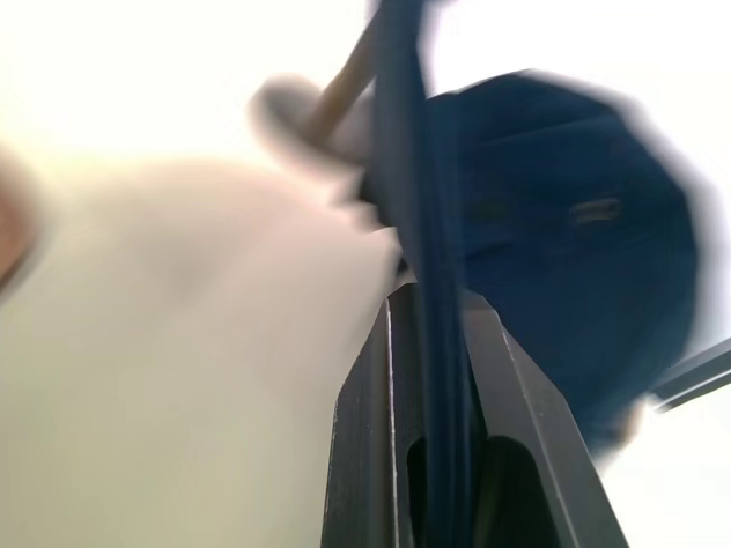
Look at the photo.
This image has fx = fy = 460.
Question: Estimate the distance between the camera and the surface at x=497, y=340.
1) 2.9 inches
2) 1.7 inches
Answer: 1

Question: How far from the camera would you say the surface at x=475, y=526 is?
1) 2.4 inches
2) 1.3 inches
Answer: 1

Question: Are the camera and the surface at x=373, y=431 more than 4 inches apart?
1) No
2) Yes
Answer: 1

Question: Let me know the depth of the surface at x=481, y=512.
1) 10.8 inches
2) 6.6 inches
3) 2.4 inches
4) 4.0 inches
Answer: 3

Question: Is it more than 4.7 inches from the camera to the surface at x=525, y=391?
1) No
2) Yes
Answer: 1

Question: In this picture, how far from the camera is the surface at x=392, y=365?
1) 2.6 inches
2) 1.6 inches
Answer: 1

